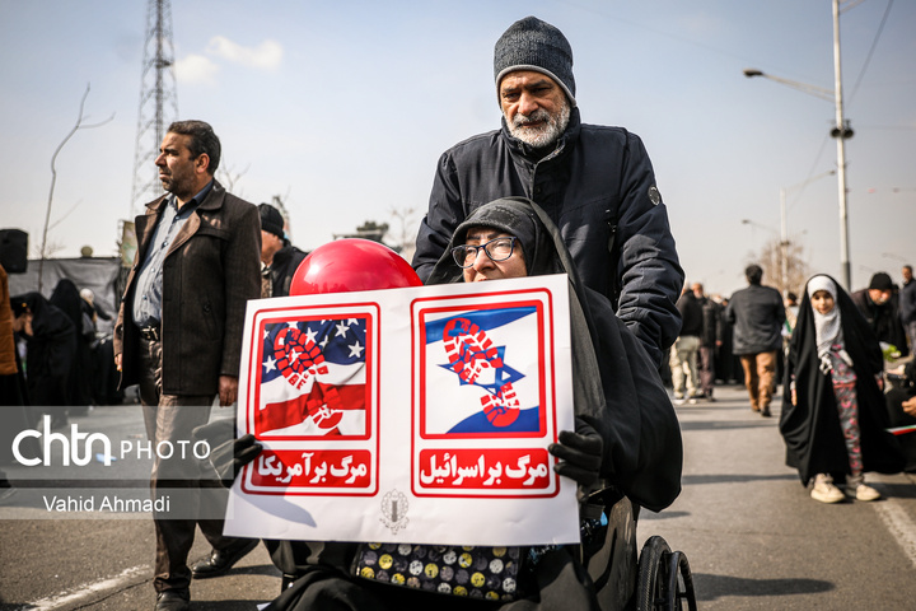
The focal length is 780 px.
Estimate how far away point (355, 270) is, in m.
2.26
